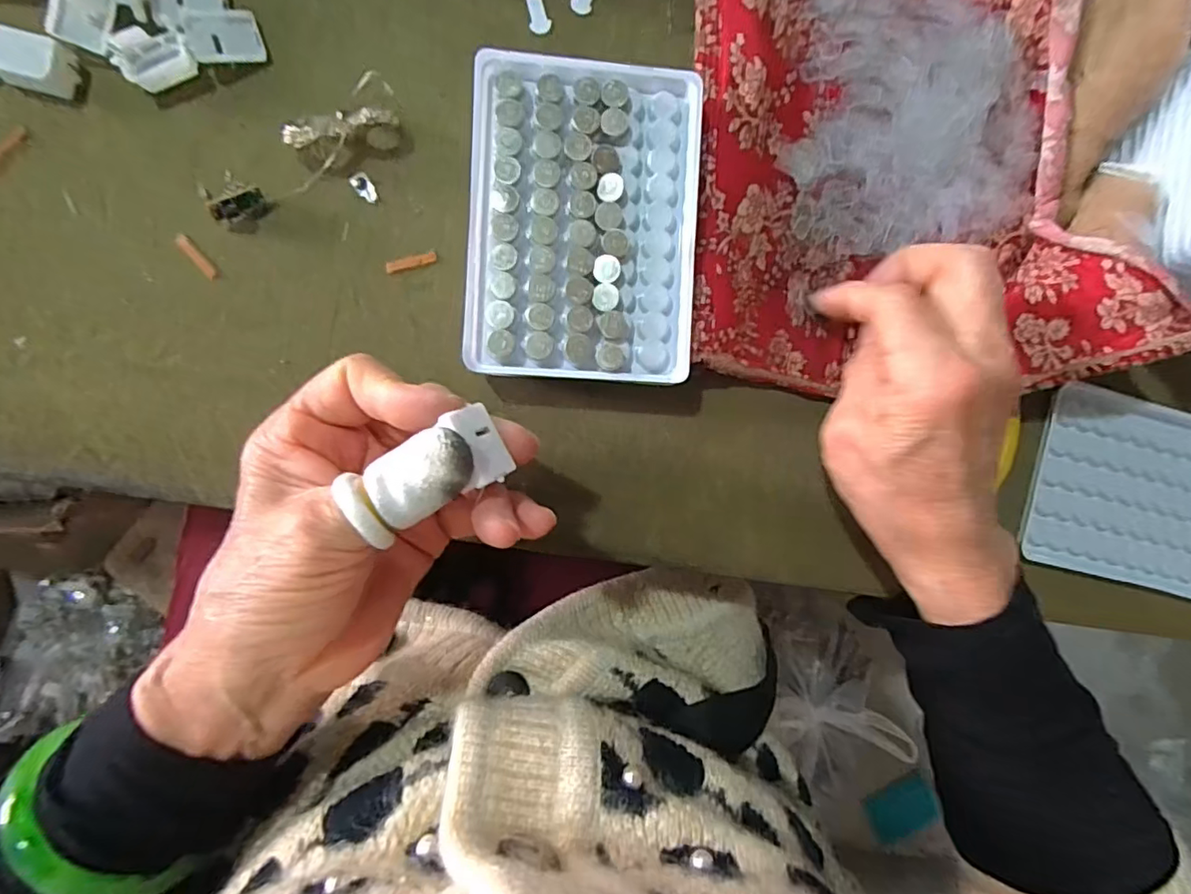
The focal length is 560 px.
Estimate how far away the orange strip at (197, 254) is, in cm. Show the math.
Opposite edges: (176, 235), (218, 278)
Physical size: about 2.6 cm
Size in the image = sqrt((218 - 176)^2 + (278 - 235)^2) = 60 px
Distance = focal length * physical size / size in the image = 560 * 2.6 / 60 = 24.3 cm
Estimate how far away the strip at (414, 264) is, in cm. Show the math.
Opposite edges: (384, 269), (438, 256)
Physical size: about 2.4 cm
Size in the image = sqrt((438 - 384)^2 + (269 - 256)^2) = 56 px
Distance = focal length * physical size / size in the image = 560 * 2.4 / 56 = 24.0 cm
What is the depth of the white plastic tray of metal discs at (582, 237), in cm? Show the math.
Opposite edges: (582, 58), (582, 380)
Physical size: about 13.9 cm
Size in the image = 380 - 58 = 322 px
Distance = focal length * physical size / size in the image = 560 * 13.9 / 322 = 24.2 cm
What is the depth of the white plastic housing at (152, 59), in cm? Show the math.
Opposite edges: (108, 60), (197, 61)
Physical size: about 3.6 cm
Size in the image = sqrt((197 - 108)^2 + (61 - 60)^2) = 89 px
Distance = focal length * physical size / size in the image = 560 * 3.6 / 89 = 22.7 cm
